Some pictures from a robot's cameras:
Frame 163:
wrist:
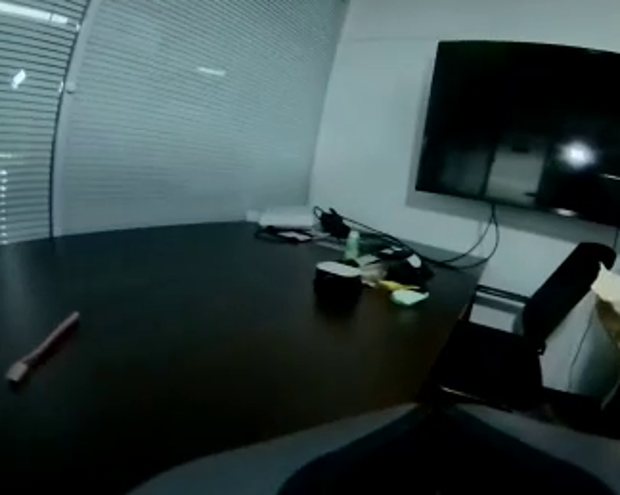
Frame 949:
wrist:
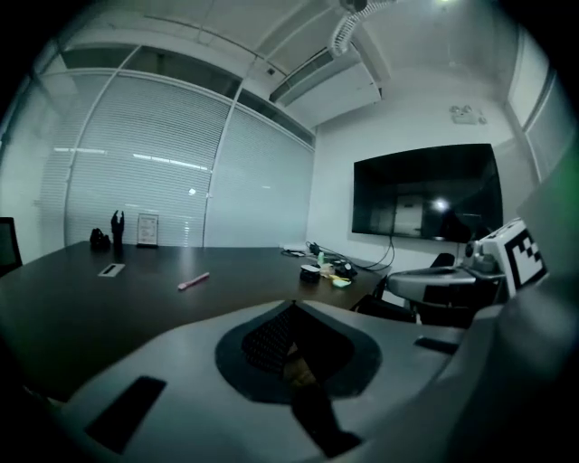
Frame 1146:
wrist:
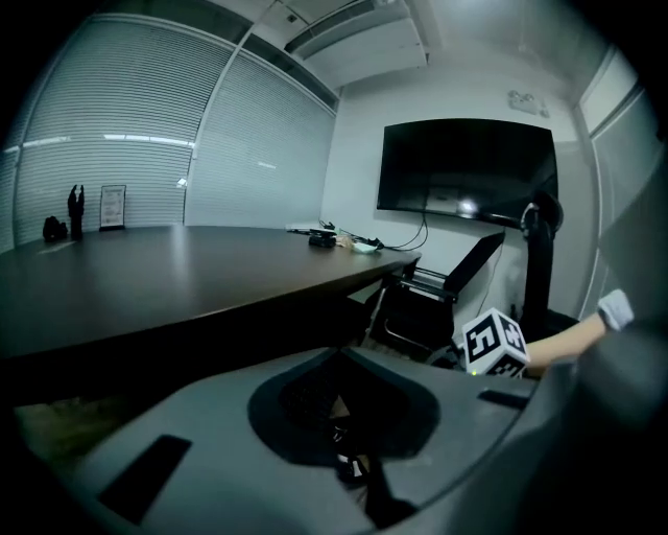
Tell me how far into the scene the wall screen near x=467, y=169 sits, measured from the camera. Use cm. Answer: 74.3 centimeters.
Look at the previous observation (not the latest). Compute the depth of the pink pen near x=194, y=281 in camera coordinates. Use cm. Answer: 46.8 centimeters.
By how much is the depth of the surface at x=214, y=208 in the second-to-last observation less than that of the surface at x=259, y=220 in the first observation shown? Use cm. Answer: 36.7 centimeters.
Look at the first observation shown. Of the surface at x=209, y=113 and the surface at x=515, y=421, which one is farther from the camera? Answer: The surface at x=209, y=113.
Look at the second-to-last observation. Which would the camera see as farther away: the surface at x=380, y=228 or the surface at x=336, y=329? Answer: The surface at x=380, y=228.
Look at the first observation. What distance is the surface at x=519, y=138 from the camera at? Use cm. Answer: 91.7 centimeters.
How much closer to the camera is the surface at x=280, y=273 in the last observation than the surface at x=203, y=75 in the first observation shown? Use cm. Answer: 96.5 centimeters.
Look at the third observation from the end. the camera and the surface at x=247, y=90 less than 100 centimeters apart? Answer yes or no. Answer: No.
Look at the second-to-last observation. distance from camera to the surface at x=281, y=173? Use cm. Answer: 157.6 centimeters.
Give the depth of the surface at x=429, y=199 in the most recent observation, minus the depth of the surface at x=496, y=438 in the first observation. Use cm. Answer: 87.3 centimeters.
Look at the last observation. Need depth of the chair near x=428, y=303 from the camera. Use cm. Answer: 95.1 centimeters.
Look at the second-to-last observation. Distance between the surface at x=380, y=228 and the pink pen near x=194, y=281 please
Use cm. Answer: 132.3 centimeters.
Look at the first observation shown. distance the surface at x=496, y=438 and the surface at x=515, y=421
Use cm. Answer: 1.1 centimeters.
